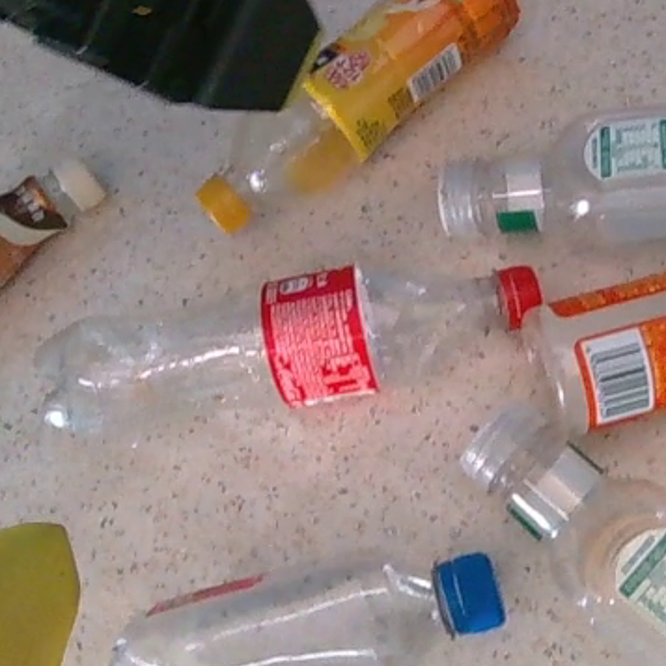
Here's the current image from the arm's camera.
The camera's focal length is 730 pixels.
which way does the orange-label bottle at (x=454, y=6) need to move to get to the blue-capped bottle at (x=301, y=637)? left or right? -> left
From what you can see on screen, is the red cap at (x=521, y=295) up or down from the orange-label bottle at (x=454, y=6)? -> down
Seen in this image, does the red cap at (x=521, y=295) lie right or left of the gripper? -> right
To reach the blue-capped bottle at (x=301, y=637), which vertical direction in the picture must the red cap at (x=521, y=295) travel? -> down
